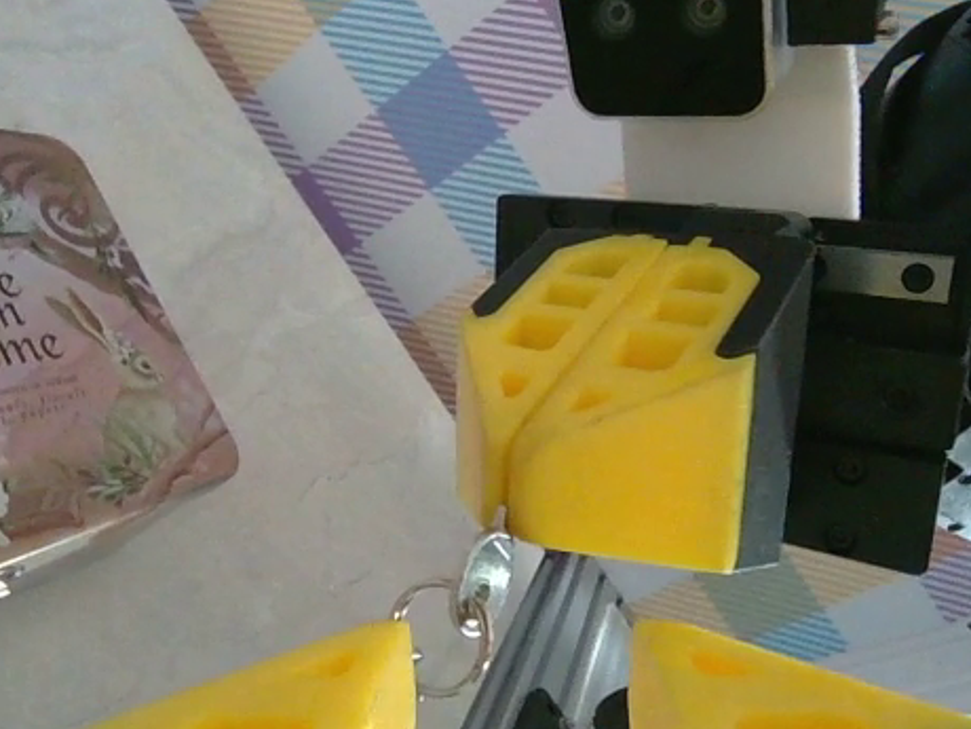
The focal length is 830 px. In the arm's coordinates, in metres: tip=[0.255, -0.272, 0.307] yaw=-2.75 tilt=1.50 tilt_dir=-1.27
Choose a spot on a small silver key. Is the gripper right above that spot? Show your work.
Small silver key: pixel (484, 571)
Going straight down, the gripper lands: below the picture
Error right in the picture ≈ 0.000 m
Error up in the picture ≈ 0.018 m
Picture right, in the arm's axes = (cos(yaw), sin(yaw)) = (cos(-2.75), sin(-2.75)) = (-0.924, -0.382)
Picture up, in the arm's axes = (-sin(yaw), cos(yaw)) = (0.382, -0.924)
Move = error right × picture right + error up × picture up = 0.000 × (-0.924, -0.382) + 0.018 × (0.382, -0.924) = (0.007, -0.017) m
Goal = tip + move = (0.255, -0.272) + (0.007, -0.017) = (0.262, -0.289) m
Length of the move = √(0.007² + (-0.017)²) = 0.018 m
Lined up (within 0.02 m)? 0.018 < 0.02, so yes
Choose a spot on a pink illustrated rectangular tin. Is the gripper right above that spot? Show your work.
Pink illustrated rectangular tin: pixel (1, 370)
Going straight down, the gripper lands: below the picture
Error right in the picture ≈ -0.052 m
Error up in the picture ≈ 0.187 m
Picture right, in the arm's axes = (cos(yaw), sin(yaw)) = (cos(-2.75), sin(-2.75)) = (-0.924, -0.382)
Picture up, in the arm's axes = (-sin(yaw), cos(yaw)) = (0.382, -0.924)
Move = error right × picture right + error up × picture up = -0.052 × (-0.924, -0.382) + 0.187 × (0.382, -0.924) = (0.119, -0.153) m
Goal = tip + move = (0.255, -0.272) + (0.119, -0.153) = (0.374, -0.425) m
Length of the move = √(0.119² + (-0.153)²) = 0.194 m
Lined up (within 0.02 m)? 0.194 ≥ 0.02, so no
